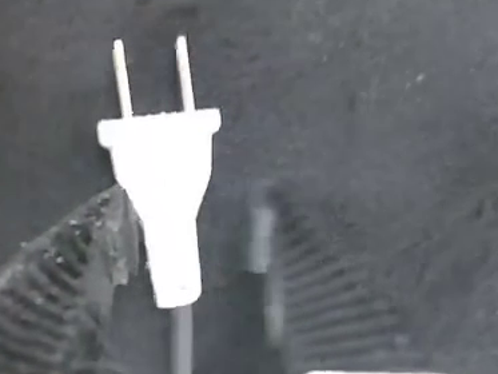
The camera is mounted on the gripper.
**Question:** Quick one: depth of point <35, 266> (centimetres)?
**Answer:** The z-distance from the camera to point <35, 266> is 9.9cm.

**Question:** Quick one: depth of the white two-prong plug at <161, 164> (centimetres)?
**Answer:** The z-distance from the camera to the white two-prong plug at <161, 164> is 11.6cm.

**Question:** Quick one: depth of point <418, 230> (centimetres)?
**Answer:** The z-distance from the camera to point <418, 230> is 14.2cm.

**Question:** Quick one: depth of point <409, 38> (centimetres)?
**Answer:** The z-distance from the camera to point <409, 38> is 12.9cm.

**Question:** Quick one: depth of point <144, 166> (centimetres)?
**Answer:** The z-distance from the camera to point <144, 166> is 11.6cm.

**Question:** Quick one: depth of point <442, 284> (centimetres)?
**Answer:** The z-distance from the camera to point <442, 284> is 14.7cm.

